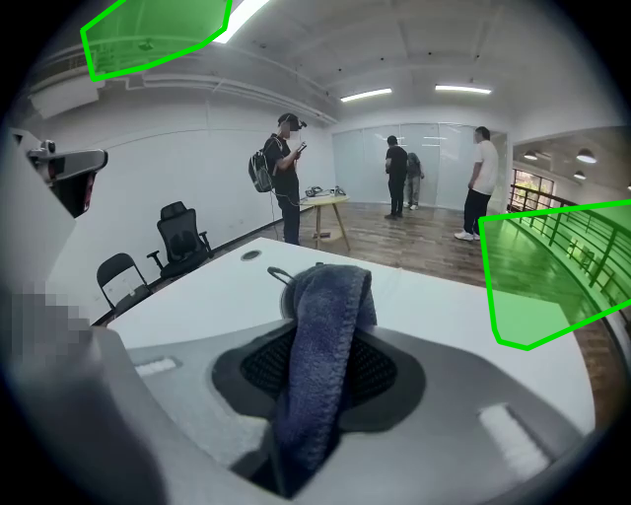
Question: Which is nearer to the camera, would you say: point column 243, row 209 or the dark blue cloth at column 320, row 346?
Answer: the dark blue cloth at column 320, row 346

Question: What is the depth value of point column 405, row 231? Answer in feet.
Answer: 6.9 feet

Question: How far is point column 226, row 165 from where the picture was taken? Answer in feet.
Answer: 6.6 feet

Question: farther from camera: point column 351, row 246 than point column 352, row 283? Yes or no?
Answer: yes

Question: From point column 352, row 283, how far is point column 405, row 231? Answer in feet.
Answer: 7.9 feet

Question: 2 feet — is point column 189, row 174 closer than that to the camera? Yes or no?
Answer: no

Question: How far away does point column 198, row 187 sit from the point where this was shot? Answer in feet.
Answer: 5.8 feet

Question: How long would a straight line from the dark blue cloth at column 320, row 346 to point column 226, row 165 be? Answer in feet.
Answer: 9.4 feet

